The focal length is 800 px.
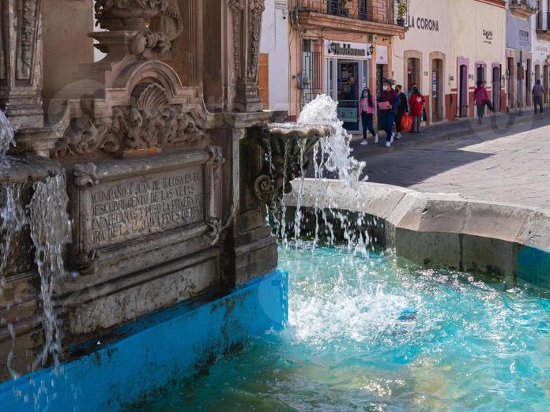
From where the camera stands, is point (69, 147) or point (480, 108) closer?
point (69, 147)

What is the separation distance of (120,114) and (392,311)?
2316 millimetres

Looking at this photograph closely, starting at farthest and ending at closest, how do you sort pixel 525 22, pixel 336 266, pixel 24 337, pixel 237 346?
1. pixel 525 22
2. pixel 336 266
3. pixel 237 346
4. pixel 24 337

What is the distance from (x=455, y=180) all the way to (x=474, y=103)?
1825 cm

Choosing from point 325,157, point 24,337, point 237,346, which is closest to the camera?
point 24,337

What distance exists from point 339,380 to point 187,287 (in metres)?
0.97

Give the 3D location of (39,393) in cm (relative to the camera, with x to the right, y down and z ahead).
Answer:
(-96, 77, 347)

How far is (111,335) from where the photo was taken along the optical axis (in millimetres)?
3895

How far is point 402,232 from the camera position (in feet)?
21.1

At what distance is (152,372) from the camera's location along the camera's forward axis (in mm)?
4005

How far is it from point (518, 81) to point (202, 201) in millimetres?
36469

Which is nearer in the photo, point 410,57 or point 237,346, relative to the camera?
point 237,346

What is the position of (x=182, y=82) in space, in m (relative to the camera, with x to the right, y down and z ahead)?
(-0.52, -0.71, 4.56)

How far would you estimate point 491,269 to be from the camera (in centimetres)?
598

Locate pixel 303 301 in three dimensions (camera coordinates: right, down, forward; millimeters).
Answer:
(200, 651, 5573)

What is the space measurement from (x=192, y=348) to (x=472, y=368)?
146cm

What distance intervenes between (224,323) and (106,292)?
0.83 m

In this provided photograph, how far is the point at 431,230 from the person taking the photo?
20.5 ft

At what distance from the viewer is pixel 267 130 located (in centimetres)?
473

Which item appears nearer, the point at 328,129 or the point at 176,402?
the point at 176,402

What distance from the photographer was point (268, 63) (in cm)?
1871

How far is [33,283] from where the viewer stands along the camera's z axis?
140 inches

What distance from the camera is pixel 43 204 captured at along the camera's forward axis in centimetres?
343
